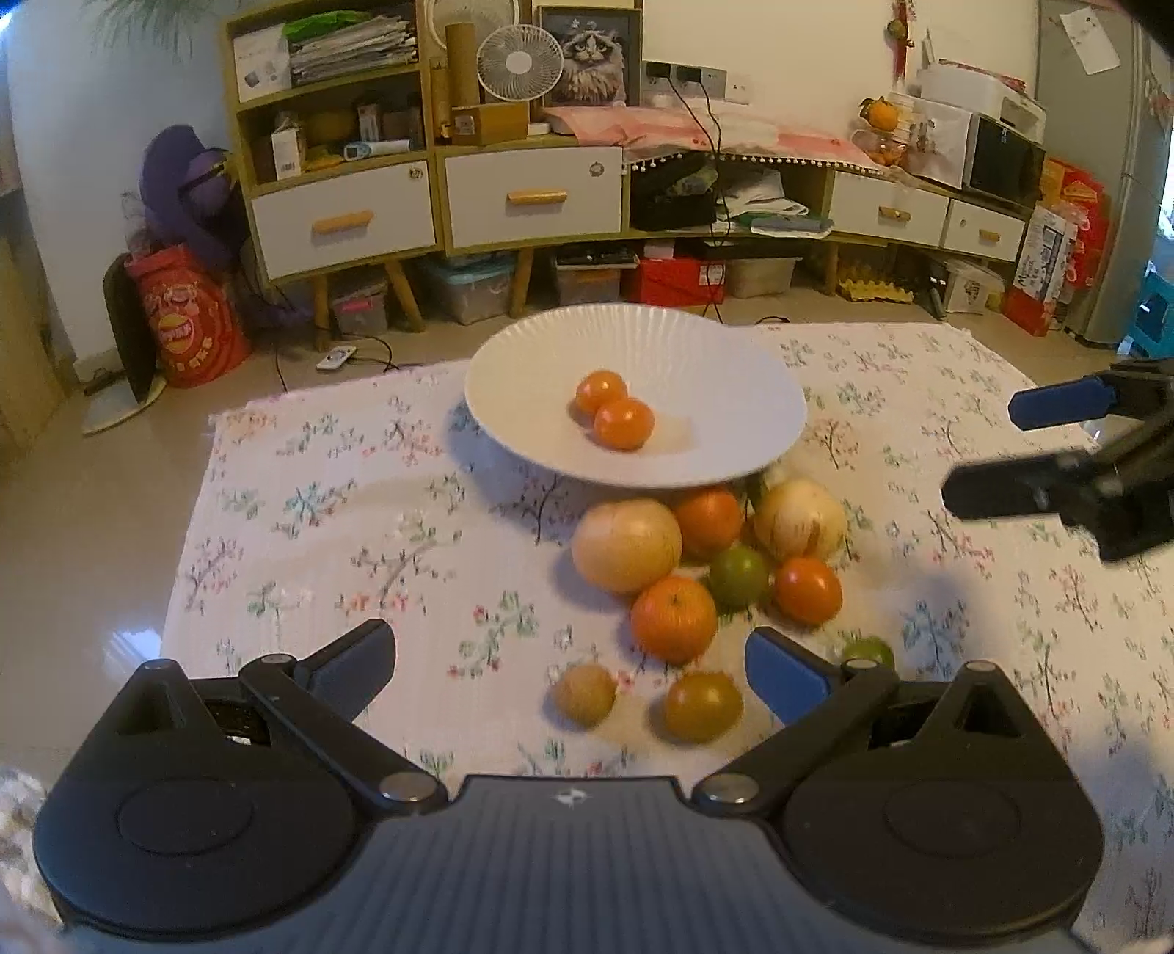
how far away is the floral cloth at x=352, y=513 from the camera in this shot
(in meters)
0.293 m
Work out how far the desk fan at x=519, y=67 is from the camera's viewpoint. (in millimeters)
867 mm
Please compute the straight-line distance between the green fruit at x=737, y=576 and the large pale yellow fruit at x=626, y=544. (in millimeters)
56 mm
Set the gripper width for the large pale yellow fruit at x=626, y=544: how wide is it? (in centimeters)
5.0 cm
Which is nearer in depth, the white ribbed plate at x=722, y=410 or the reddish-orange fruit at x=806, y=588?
the reddish-orange fruit
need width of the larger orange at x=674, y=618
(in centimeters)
3.7 cm
